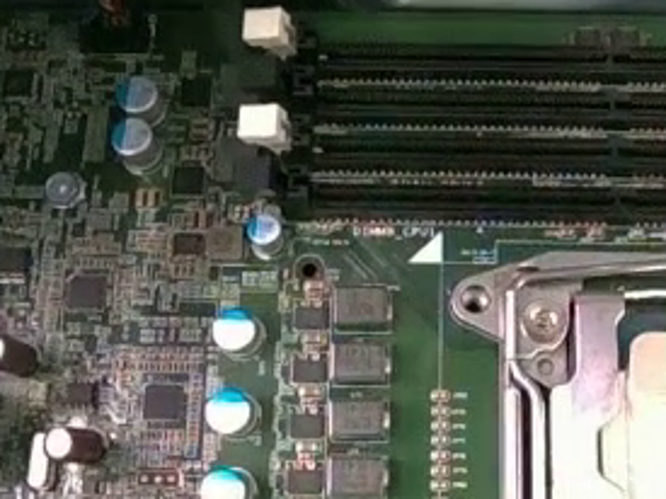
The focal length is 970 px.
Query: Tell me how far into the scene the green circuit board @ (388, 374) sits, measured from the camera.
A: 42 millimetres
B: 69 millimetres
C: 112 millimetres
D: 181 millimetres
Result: D
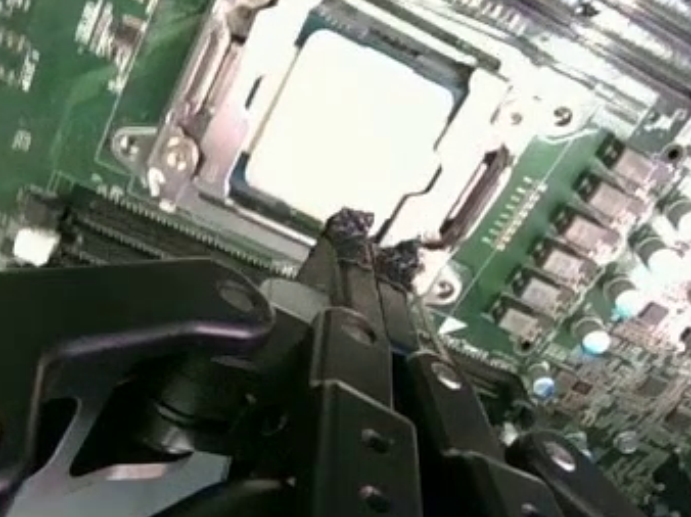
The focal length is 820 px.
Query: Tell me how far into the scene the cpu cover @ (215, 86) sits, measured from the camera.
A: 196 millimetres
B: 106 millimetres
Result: A
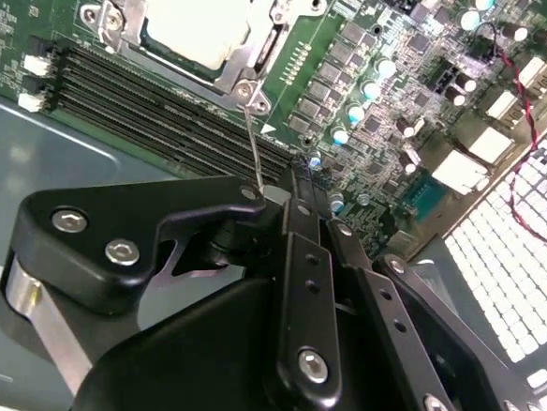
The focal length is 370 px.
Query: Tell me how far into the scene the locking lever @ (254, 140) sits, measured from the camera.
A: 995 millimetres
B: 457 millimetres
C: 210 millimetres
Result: C
